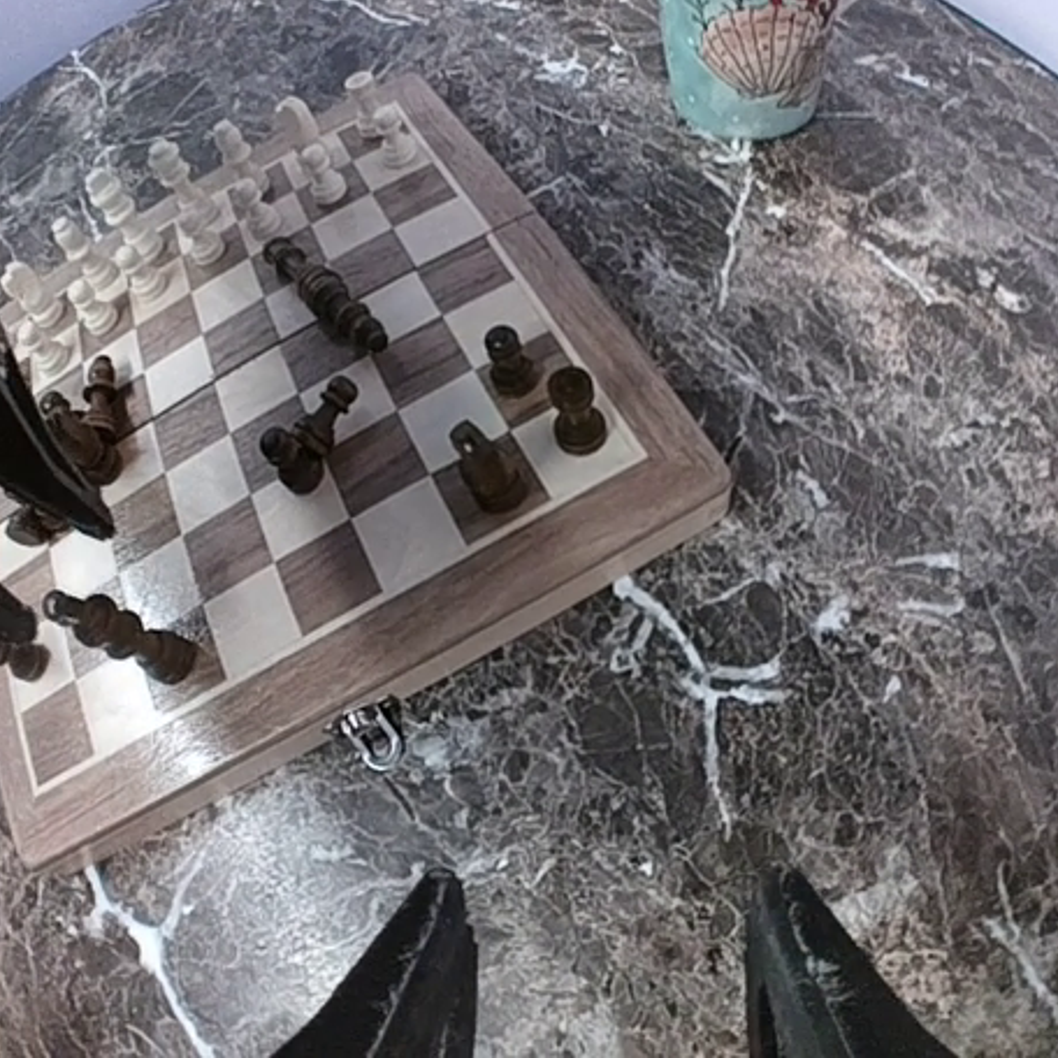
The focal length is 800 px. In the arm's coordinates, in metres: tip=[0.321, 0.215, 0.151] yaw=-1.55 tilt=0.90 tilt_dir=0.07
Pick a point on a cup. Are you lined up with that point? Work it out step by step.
Cup: at (750, 12)
Where the gripper would land if lowered straight down: (643, 883)
Error right in the image ≈ 0.054 m
Error up in the image ≈ 0.311 m
Image right, in the arm's axes = (cos(yaw), sin(yaw)) = (cos(-1.55), sin(-1.55)) = (0.021, -1.000)
Image up, in the arm's axes = (-sin(yaw), cos(yaw)) = (1.000, 0.021)
Move = error right × image right + error up × image up = 0.054 × (0.021, -1.000) + 0.311 × (1.000, 0.021) = (0.312, -0.047) m
Goal = tip + move = (0.321, 0.215) + (0.312, -0.047) = (0.633, 0.168) m
Length of the move = √(0.312² + (-0.047)²) = 0.316 m
Lined up (within 0.02 m)? 0.316 ≥ 0.02, so no
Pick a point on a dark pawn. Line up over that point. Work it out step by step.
Dark pawn: at (578, 430)
Where the gripper would land if lowered straight down: (643, 883)
Error right in the image ≈ -0.017 m
Error up in the image ≈ 0.135 m
Image right, in the arm's axes = (cos(yaw), sin(yaw)) = (cos(-1.55), sin(-1.55)) = (0.021, -1.000)
Image up, in the arm's axes = (-sin(yaw), cos(yaw)) = (1.000, 0.021)
Move = error right × image right + error up × image up = -0.017 × (0.021, -1.000) + 0.135 × (1.000, 0.021) = (0.135, 0.020) m
Goal = tip + move = (0.321, 0.215) + (0.135, 0.020) = (0.456, 0.235) m
Length of the move = √(0.135² + 0.020²) = 0.136 m
Lined up already (within 0.02 m)? 0.136 ≥ 0.02, so no
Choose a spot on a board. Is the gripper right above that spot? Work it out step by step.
Board: at (346, 595)
Where the gripper would land if lowered straight down: (643, 883)
Error right in the image ≈ -0.093 m
Error up in the image ≈ 0.087 m
Image right, in the arm's axes = (cos(yaw), sin(yaw)) = (cos(-1.55), sin(-1.55)) = (0.021, -1.000)
Image up, in the arm's axes = (-sin(yaw), cos(yaw)) = (1.000, 0.021)
Move = error right × image right + error up × image up = -0.093 × (0.021, -1.000) + 0.087 × (1.000, 0.021) = (0.085, 0.095) m
Goal = tip + move = (0.321, 0.215) + (0.085, 0.095) = (0.406, 0.310) m
Length of the move = √(0.085² + 0.095²) = 0.127 m
Lined up (within 0.02 m)? 0.127 ≥ 0.02, so no
